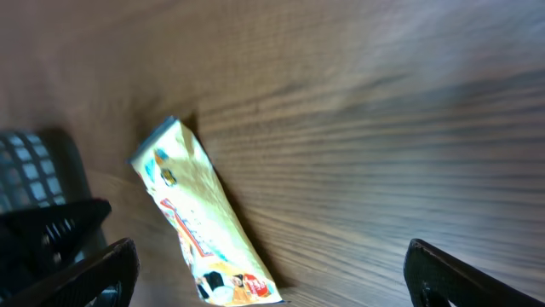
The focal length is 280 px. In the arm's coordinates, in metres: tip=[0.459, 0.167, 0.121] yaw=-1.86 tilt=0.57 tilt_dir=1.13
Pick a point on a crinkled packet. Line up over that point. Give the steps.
Crinkled packet: at (171, 163)
Going straight down, the gripper lands at: (368, 149)
Error right in the picture ≈ -0.184 m
Error up in the picture ≈ -0.042 m
Picture right, in the arm's axes = (cos(yaw), sin(yaw)) = (cos(-1.86), sin(-1.86)) = (-0.285, -0.958)
Picture up, in the arm's axes = (-sin(yaw), cos(yaw)) = (0.958, -0.285)
Move = error right × picture right + error up × picture up = -0.184 × (-0.285, -0.958) + (-0.042) × (0.958, -0.285) = (0.012, 0.188) m
New position = tip + move = (0.459, 0.167) + (0.012, 0.188) = (0.471, 0.355) m
Distance to move = √(0.012² + 0.188²) = 0.188 m
Already lined up (within 0.02 m)? 0.188 ≥ 0.02, so no
